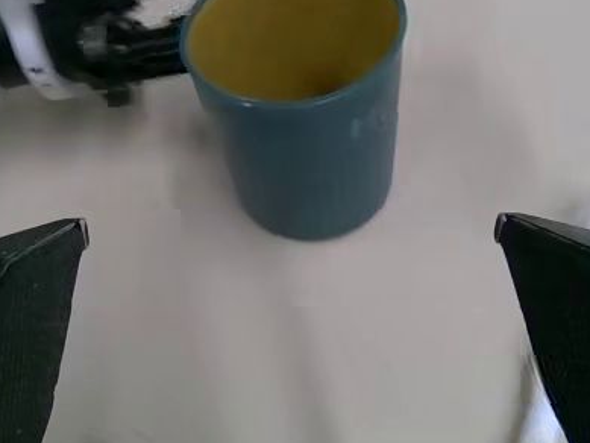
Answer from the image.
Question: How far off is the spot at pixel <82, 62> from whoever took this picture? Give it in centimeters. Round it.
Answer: 24 centimeters

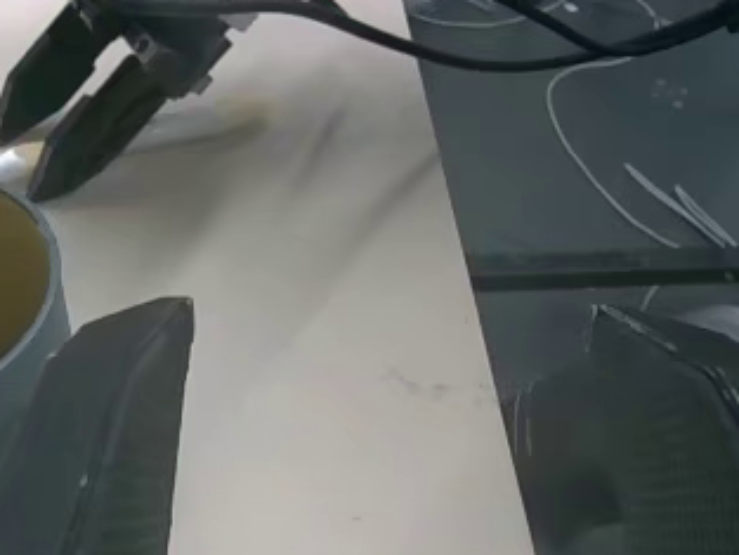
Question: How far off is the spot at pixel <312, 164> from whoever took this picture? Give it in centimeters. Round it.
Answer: 38 centimeters

